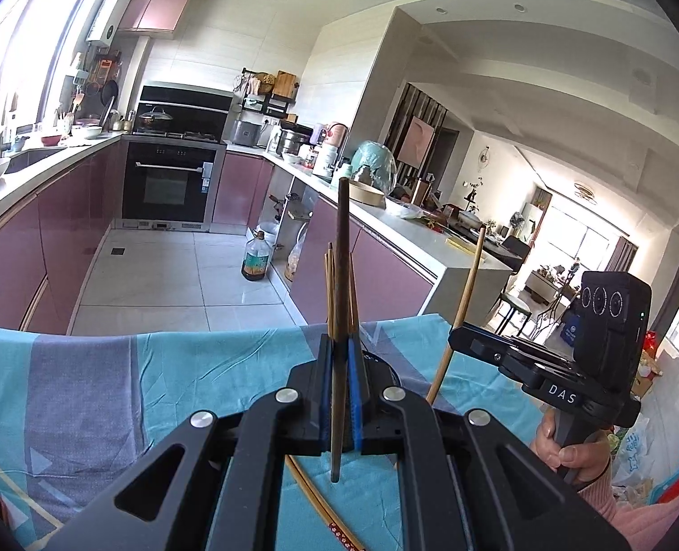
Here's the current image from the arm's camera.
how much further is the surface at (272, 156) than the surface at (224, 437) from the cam 183.6 cm
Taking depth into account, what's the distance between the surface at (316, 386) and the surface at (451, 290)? 83.7 cm
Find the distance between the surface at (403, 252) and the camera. 89.8 cm
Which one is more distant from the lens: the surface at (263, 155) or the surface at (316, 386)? The surface at (263, 155)
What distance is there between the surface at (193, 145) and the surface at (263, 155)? 59.7 cm
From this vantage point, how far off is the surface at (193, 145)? 175.8 cm
